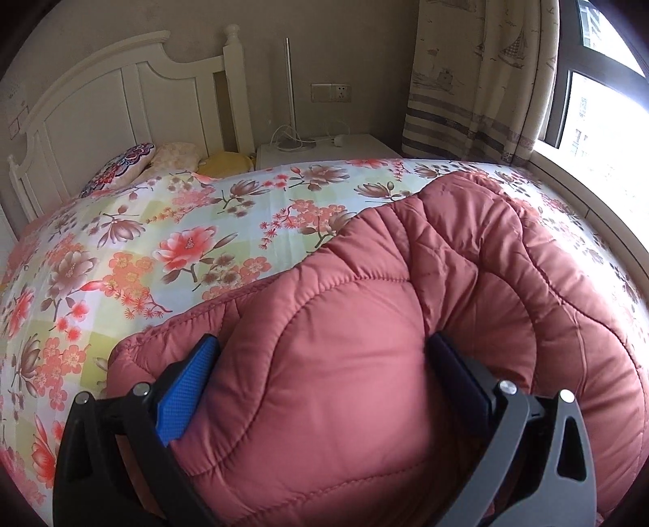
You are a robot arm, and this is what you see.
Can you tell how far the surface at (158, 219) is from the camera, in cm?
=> 29 centimetres
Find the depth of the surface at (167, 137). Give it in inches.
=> 32 inches
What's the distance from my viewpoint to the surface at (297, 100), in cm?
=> 88 centimetres
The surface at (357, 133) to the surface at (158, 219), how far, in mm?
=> 1007 millimetres
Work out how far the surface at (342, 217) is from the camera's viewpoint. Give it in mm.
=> 298 millimetres
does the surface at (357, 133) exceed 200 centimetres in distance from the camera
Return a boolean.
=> false
